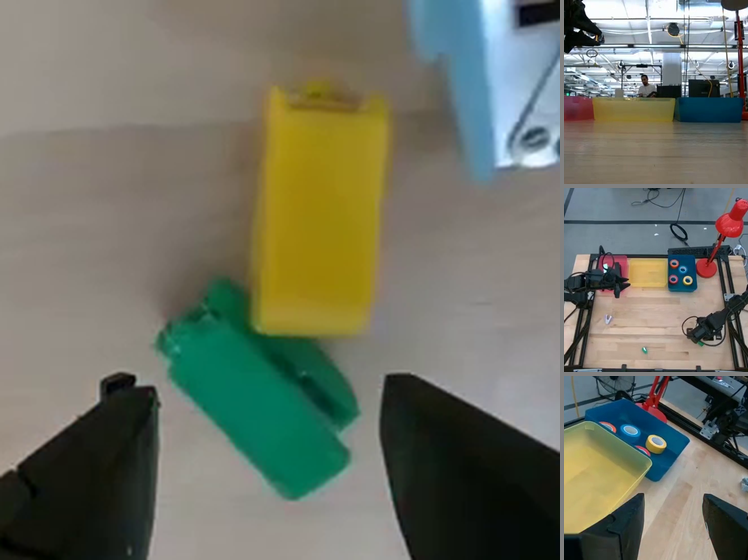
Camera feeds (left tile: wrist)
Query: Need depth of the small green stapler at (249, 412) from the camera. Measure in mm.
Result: about 127 mm
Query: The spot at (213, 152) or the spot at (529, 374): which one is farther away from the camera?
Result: the spot at (529, 374)
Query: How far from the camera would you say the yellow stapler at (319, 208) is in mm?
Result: about 110 mm
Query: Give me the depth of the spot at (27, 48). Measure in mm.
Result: about 109 mm
